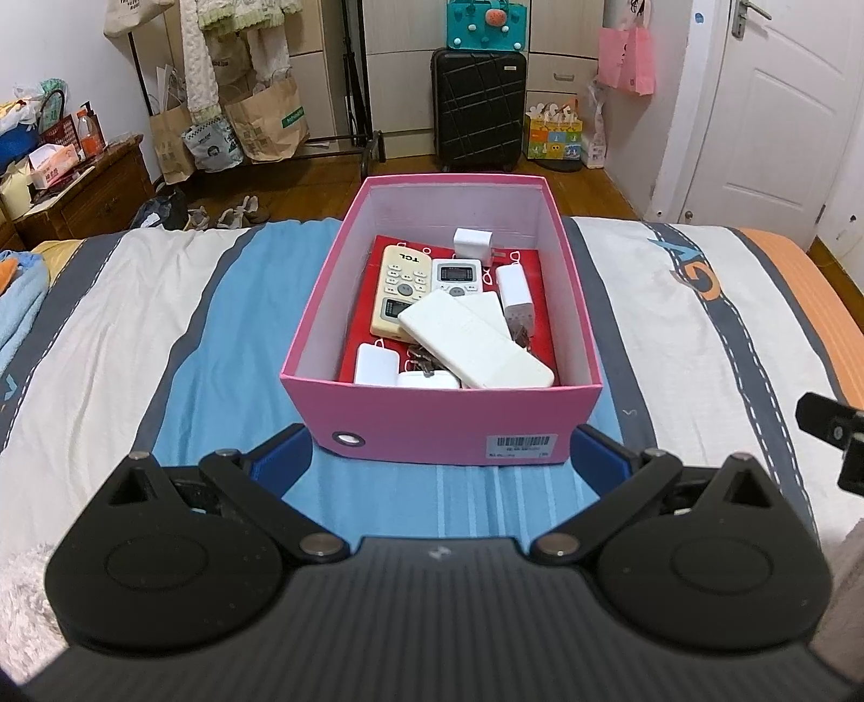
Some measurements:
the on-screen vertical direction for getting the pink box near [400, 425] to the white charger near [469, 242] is up
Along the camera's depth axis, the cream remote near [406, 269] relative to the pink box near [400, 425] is farther.
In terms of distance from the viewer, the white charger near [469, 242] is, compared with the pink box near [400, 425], farther.
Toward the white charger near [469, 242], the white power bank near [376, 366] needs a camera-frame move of 9.0 centimeters right, 13.1 centimeters up and 7.9 centimeters forward.
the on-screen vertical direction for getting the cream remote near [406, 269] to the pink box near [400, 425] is down
